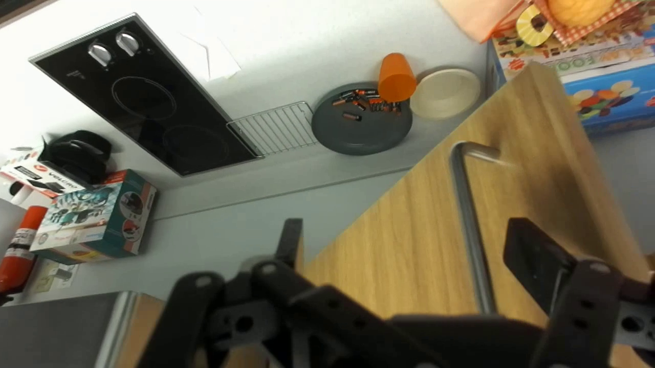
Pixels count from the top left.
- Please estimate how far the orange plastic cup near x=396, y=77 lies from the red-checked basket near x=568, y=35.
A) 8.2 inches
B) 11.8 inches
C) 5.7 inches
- B) 11.8 inches
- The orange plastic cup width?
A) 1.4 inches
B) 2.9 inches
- B) 2.9 inches
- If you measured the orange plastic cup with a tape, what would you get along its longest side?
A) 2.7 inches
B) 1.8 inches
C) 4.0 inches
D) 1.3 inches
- C) 4.0 inches
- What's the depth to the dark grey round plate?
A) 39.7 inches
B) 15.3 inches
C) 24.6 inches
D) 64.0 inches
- A) 39.7 inches
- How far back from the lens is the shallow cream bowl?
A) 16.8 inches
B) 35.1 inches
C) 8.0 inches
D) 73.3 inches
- B) 35.1 inches
